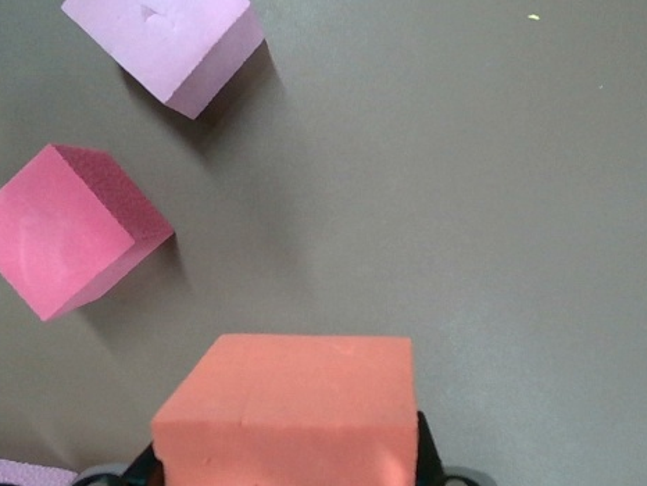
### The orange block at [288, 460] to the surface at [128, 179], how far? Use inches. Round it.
Around 9 in, point to point.

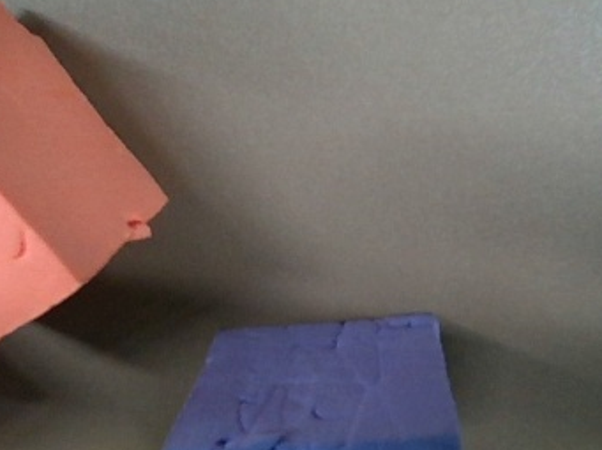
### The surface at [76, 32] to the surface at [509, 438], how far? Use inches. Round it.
Around 6 in, point to point.

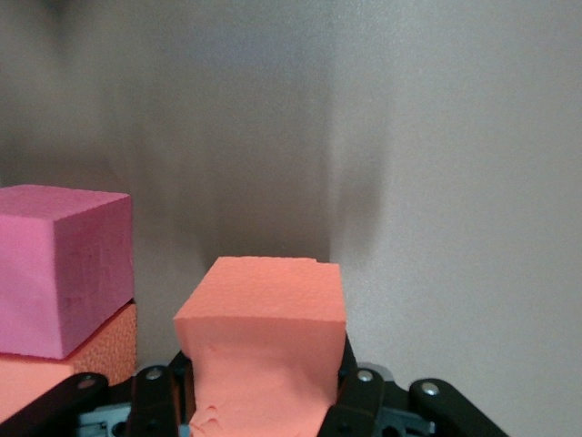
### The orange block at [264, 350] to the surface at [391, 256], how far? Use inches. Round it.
Around 4 in, point to point.

